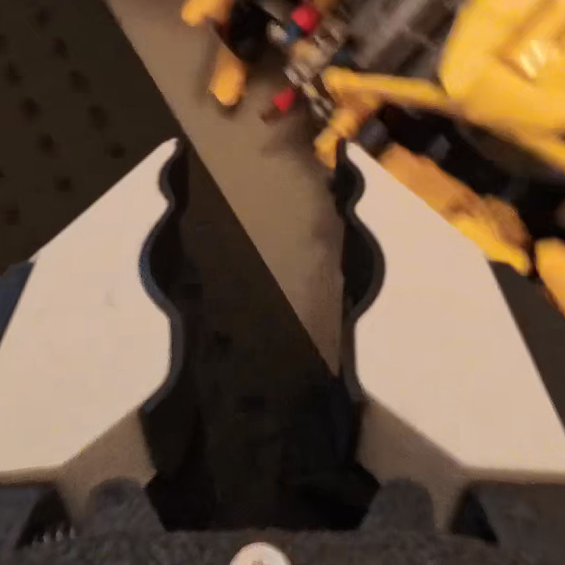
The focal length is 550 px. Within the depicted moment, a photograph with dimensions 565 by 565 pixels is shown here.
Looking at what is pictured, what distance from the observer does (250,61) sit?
208 mm

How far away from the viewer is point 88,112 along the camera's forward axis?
21.0 centimetres

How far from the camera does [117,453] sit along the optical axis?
7.0 centimetres

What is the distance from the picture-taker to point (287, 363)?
0.184 meters

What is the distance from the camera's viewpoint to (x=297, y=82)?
7.11 inches
